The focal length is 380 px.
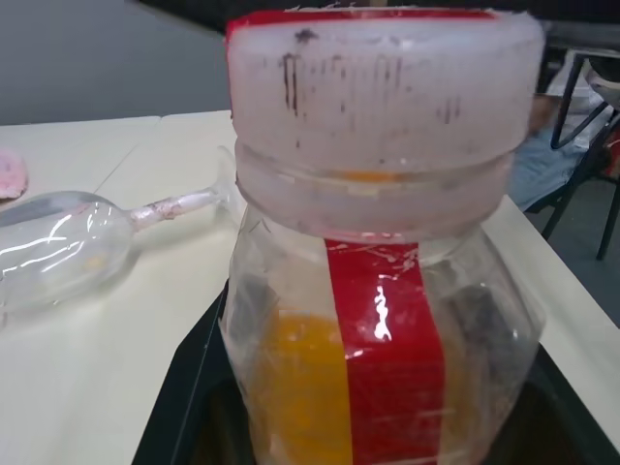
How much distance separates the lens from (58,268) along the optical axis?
0.253 meters

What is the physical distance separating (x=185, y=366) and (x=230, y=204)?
281 mm

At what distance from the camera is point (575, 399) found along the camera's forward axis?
0.204 feet

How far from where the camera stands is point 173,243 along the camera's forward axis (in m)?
0.307

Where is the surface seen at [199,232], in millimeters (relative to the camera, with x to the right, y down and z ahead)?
(-94, -3, 317)

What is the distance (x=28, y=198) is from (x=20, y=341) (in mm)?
232

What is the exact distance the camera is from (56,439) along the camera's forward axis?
185mm

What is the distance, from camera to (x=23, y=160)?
0.484 metres

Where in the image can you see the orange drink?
(299,397)

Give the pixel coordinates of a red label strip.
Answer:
(387, 358)

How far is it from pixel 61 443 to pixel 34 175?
0.374 meters

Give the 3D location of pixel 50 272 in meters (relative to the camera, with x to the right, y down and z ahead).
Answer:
(-0.174, 0.025, 0.253)

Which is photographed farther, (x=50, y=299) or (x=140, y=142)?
(x=140, y=142)

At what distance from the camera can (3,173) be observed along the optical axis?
420mm

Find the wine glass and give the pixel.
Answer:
[63, 253]

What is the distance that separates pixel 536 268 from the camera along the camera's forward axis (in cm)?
26.6

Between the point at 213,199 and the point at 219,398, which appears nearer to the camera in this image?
the point at 219,398

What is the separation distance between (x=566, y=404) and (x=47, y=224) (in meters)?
0.287

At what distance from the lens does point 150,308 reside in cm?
25.0

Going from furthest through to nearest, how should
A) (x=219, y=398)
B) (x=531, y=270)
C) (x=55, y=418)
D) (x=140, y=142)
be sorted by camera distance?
(x=140, y=142), (x=531, y=270), (x=55, y=418), (x=219, y=398)
